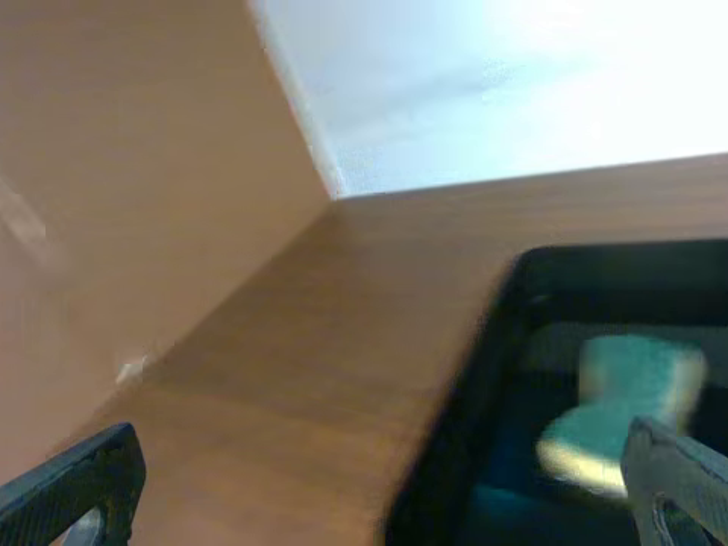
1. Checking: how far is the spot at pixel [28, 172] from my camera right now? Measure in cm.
47.5
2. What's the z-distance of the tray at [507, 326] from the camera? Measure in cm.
36.0
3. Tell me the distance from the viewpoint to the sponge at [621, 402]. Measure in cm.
25.0
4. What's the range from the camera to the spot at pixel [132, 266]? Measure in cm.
54.8
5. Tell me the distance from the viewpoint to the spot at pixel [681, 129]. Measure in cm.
50.0
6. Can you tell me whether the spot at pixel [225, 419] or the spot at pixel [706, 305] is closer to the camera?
spot at pixel [706, 305]
